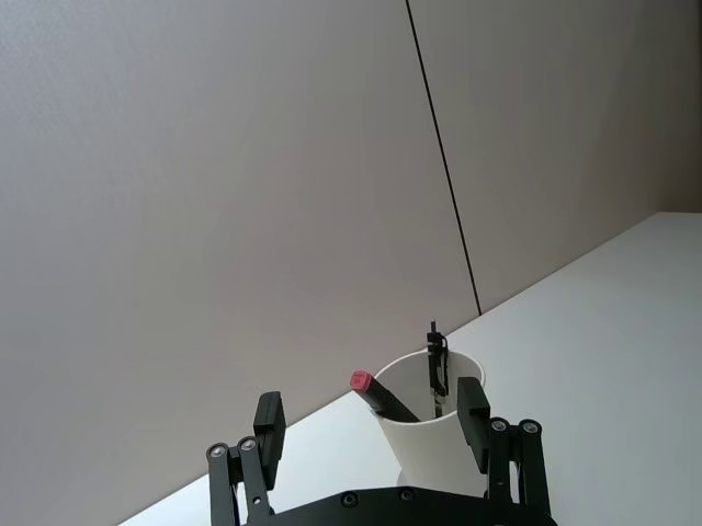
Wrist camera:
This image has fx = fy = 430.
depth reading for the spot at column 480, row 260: 59.8 cm
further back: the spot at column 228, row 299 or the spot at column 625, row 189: the spot at column 625, row 189
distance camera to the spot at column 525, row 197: 61.7 cm
